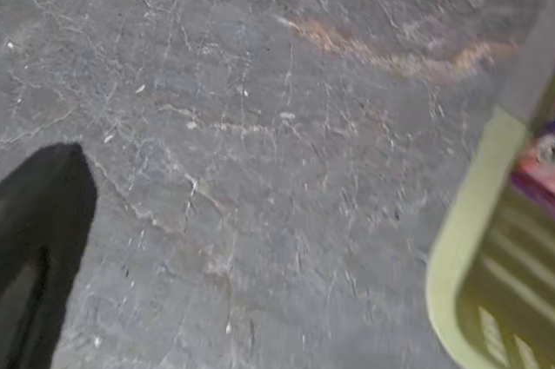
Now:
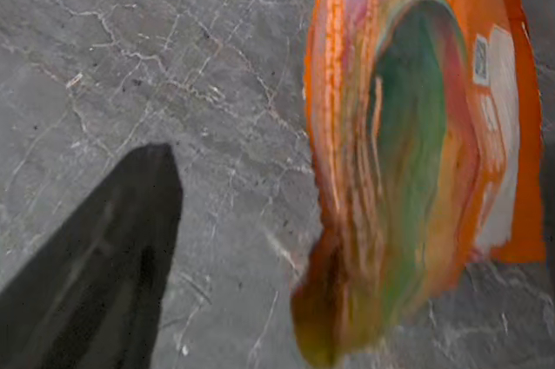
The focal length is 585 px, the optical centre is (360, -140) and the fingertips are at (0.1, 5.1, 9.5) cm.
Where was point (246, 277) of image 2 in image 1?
[271, 44]
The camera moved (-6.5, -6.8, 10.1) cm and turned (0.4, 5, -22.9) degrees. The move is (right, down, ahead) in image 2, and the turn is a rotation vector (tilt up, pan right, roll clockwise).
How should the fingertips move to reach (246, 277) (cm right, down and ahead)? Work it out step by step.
Same point in image 1: (271, 44)
Lens distortion: small
Corrected for the turn = (271, 44) rotated by (-0.4, -5, 22.9) degrees = (151, -8)
Disparity in y = -8 - 277 = -285 px
Pixels from centre = -8 - (-140) = 132 px
Depth = (focal length × move down - pixels from centre × move ahead) / disparity = (585 × (-6.8) - 132 × 10.1) / (-285) = (-3978 - 1333.2) / (-285) = -5311.2 / (-285) = 18.6 cm
Right of the camera ≈ -3.6 cm
Down from the camera ≈ 12.4 cm
Offset = (right, down, depth) - fingertips = (-3.6, 12.4, 18.6) - (0.1, 5.1, 9.5) = (-3.7, 7.3, 9.1) cm
Between the fingers? no
